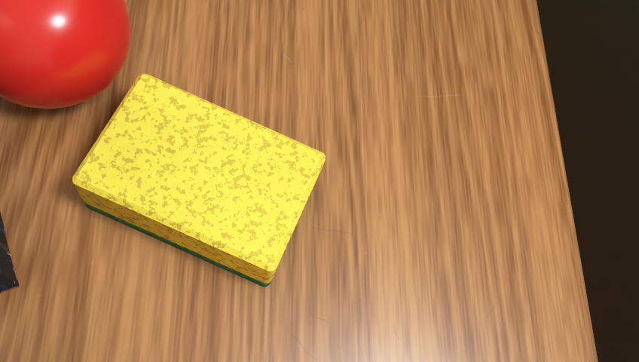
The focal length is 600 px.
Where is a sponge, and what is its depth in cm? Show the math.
Pixel: (200, 179)
Edges: (101, 133), (298, 222)
Apparent span = √((298 - 101)² + (222 - 133)²) = 216 px
True span ≈ 8.6 cm
Distance from the camera = focal length × true span / apparent span = 600 × 8.6 / 216 = 23.9 cm
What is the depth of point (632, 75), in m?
0.476
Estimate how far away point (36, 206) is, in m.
0.258
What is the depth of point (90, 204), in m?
0.253
